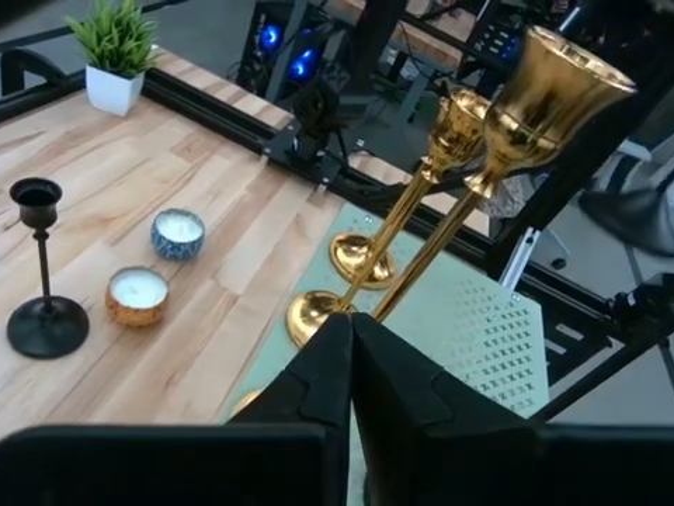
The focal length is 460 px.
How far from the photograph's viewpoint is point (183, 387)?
1.467ft

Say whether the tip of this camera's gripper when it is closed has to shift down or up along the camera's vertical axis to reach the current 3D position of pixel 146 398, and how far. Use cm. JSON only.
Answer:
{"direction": "down", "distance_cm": 12.0}

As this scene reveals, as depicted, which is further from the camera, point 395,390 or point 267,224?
point 267,224

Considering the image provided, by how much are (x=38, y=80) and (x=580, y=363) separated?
1046mm

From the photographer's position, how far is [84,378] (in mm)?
411

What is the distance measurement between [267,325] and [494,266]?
1.441 ft

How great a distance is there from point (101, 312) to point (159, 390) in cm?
10.9

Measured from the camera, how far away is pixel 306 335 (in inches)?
13.13

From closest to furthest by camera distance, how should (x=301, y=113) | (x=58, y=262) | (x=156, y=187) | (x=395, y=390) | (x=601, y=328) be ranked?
(x=395, y=390), (x=58, y=262), (x=156, y=187), (x=301, y=113), (x=601, y=328)

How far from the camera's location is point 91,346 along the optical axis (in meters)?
0.44

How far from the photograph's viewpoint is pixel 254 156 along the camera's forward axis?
80.8 cm

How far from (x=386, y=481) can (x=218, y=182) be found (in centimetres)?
68.2

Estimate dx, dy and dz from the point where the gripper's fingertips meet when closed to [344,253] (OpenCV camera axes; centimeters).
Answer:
(0.3, -1.9, 31.5)

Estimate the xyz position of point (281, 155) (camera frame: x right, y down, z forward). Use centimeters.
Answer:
(-9.9, -17.1, 79.6)

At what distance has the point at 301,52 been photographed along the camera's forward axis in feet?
7.73

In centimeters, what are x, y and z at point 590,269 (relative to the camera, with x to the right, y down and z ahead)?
(167.3, 10.8, 309.1)

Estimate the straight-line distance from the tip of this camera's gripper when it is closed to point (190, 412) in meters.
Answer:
0.38

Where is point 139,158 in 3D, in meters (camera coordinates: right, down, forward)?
(-0.301, -0.144, 0.676)

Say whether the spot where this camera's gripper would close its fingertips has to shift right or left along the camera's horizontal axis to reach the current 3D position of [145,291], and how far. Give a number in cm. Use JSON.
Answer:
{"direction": "left", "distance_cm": 20.7}

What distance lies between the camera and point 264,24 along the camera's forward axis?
2.72 metres

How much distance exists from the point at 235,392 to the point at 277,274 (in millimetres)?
191

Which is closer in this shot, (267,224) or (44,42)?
(267,224)

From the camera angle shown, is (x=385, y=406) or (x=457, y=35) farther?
(x=457, y=35)

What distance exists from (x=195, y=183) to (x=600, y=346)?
742 mm

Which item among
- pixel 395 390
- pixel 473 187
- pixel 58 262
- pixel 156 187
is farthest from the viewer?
pixel 156 187

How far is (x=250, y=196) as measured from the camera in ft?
2.36

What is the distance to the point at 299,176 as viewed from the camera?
81.5 centimetres
